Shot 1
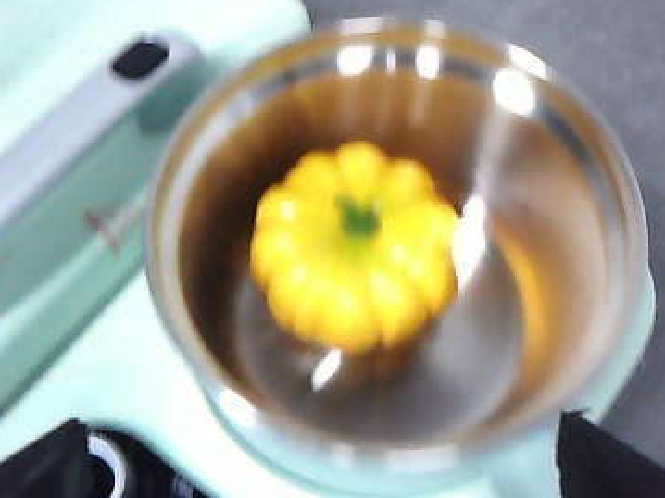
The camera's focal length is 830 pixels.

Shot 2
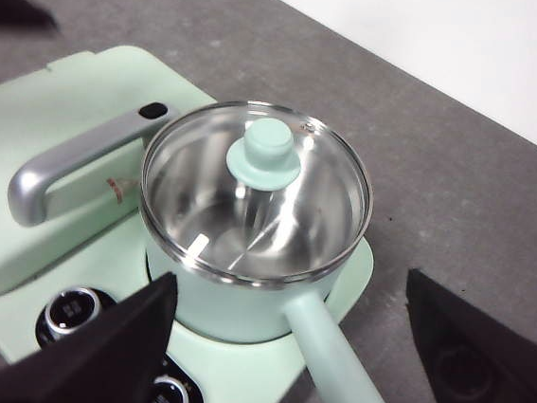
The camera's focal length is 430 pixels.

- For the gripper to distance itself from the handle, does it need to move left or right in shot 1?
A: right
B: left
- A
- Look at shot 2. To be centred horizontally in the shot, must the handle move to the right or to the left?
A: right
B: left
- A
